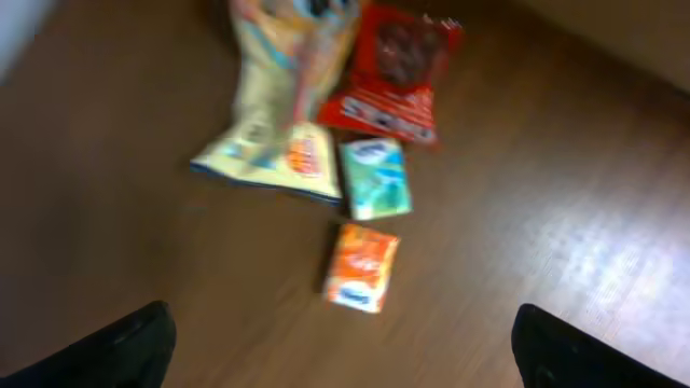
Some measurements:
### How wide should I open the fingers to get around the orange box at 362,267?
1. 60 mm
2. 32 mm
1. 60 mm

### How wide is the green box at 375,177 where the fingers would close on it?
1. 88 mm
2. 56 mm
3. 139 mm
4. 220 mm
2. 56 mm

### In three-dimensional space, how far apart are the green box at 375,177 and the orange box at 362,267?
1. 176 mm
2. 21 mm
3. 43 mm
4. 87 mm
4. 87 mm

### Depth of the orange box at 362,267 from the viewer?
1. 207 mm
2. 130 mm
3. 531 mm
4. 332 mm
4. 332 mm

